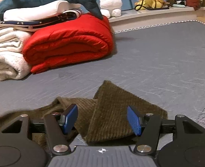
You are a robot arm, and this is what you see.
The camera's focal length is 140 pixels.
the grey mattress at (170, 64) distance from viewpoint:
57.5 centimetres
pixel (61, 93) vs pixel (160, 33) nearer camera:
pixel (61, 93)
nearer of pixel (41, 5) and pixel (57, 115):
pixel (57, 115)
